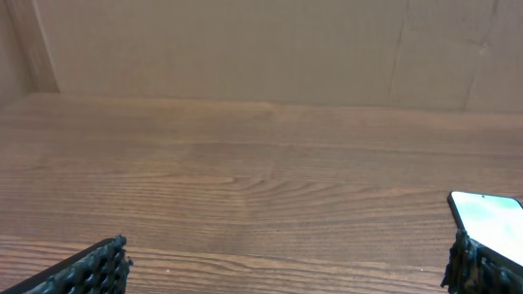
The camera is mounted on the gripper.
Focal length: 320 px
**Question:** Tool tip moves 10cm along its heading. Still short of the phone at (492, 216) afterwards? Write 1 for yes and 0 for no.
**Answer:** 1

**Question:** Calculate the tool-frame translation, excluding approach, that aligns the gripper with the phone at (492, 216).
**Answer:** 23.2cm right, then 14.6cm down

